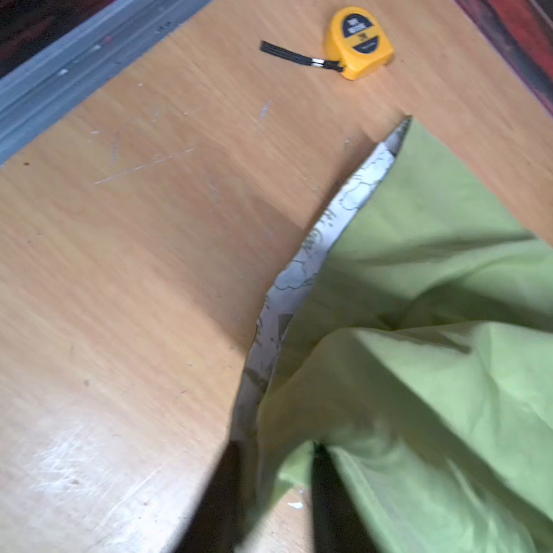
the tape measure @ x=359, y=49 separation from fingertips (mm)	343
